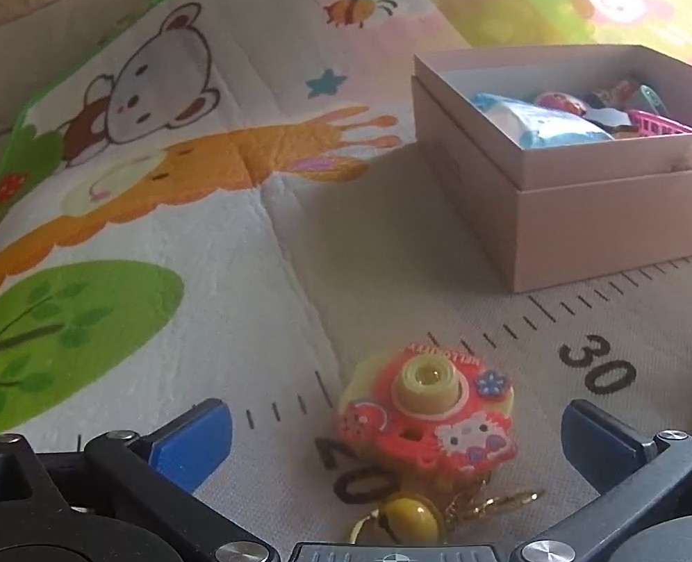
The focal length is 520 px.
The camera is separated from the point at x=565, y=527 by 6 cm.
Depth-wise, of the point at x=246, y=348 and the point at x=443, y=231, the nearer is the point at x=246, y=348.
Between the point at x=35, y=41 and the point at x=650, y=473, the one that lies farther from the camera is the point at x=35, y=41.
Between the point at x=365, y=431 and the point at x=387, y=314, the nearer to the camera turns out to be the point at x=365, y=431.
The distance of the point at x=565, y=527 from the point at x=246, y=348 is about 17 cm.
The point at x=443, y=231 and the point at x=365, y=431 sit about 15 cm from each other.
